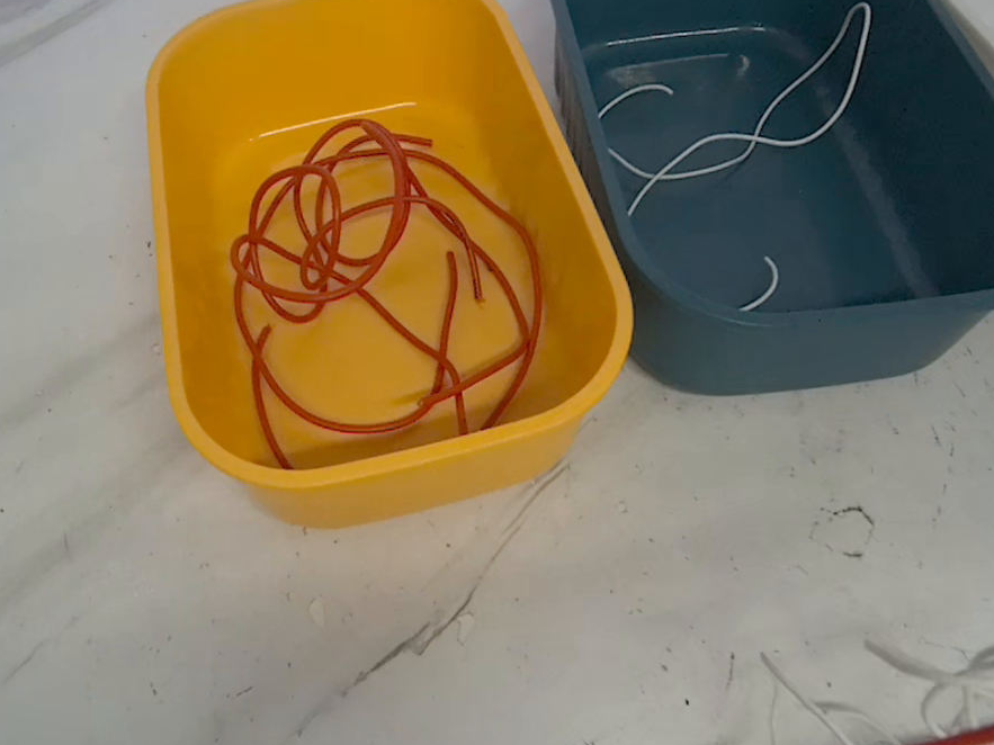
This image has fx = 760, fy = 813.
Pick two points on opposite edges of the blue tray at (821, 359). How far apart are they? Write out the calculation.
Real span ≈ 17.4 cm
Edge pixels: (589, 193), (989, 74)
Span in the image = sqrt((989 - 589)^2 + (193 - 74)^2) = 417 px
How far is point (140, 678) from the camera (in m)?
0.280
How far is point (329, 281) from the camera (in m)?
0.354
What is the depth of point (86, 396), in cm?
33.9
